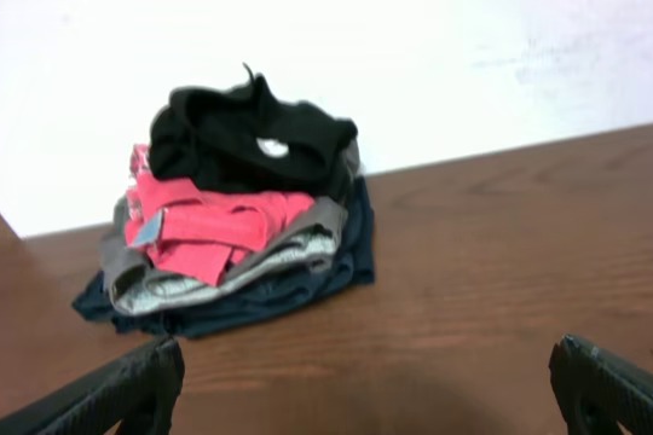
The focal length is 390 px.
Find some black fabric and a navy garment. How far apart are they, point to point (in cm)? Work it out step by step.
Black fabric: at (209, 127), depth ≈ 34.7 cm
Navy garment: at (287, 290), depth ≈ 36.8 cm
Offset in the image plane ≈ 16.2 cm
Depth offset = 36.8 - 34.7 = 2.1 cm
Distance = sqrt(offset in the image plane^2 + depth offset^2) = sqrt(16.2^2 + 2.1^2) = 16.3 cm
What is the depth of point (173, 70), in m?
0.53
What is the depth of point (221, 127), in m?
0.35
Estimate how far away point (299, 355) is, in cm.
36.3
